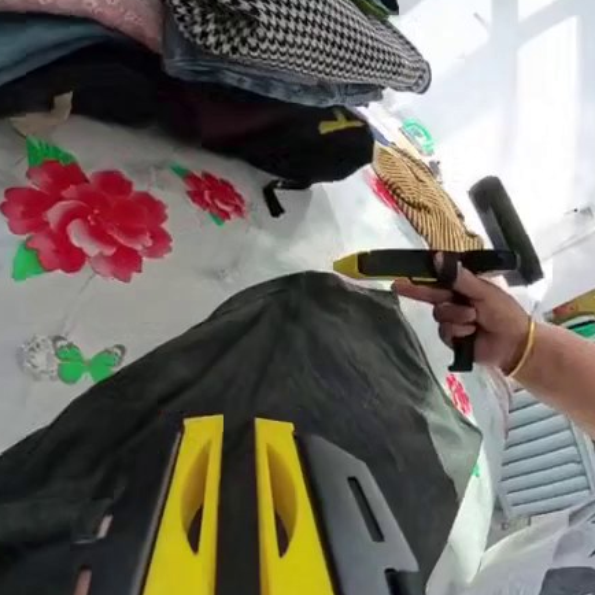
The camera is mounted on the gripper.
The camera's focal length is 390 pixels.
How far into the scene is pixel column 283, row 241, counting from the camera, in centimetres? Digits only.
50.9
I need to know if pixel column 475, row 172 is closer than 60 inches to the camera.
Nope.
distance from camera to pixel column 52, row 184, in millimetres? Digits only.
308
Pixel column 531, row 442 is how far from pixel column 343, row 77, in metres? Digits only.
2.488
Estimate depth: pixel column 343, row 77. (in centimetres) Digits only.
45.6
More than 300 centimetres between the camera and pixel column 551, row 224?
Nope.
